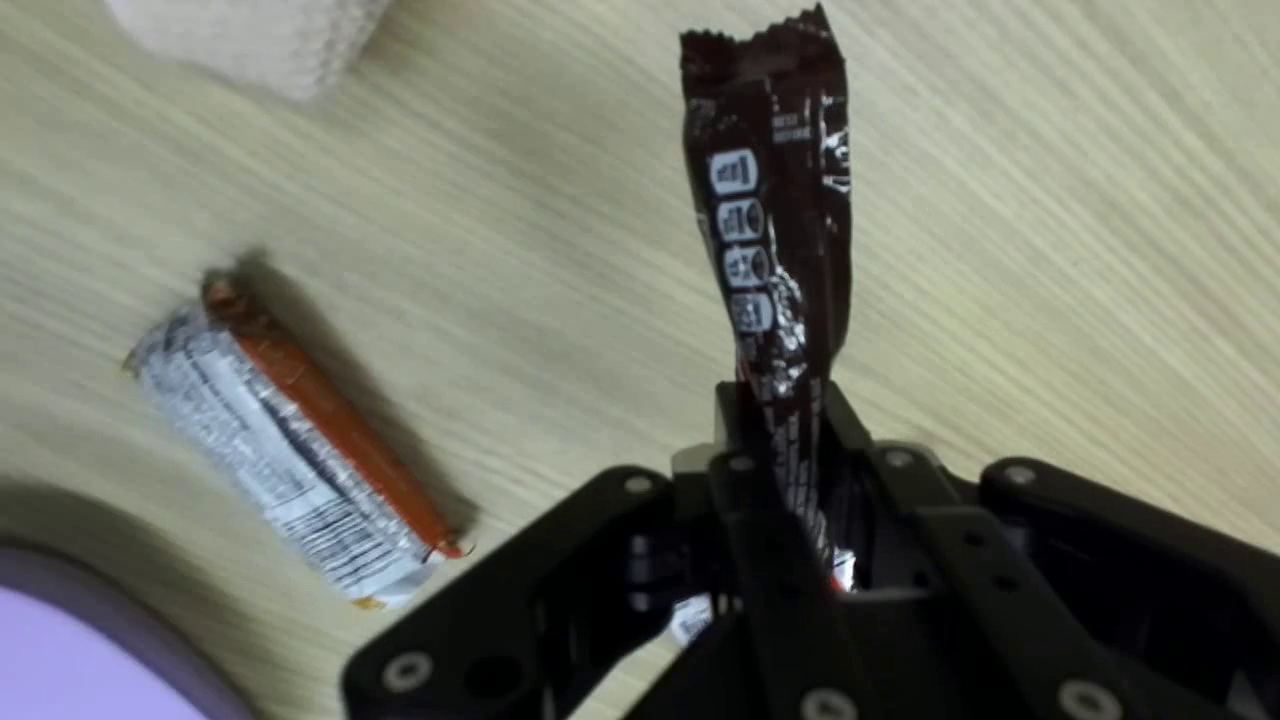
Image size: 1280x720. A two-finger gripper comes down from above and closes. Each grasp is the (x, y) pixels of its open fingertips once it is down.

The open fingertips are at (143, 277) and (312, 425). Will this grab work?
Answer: No

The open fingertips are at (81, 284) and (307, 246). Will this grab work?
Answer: No

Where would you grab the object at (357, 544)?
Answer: [[225, 503], [418, 401]]

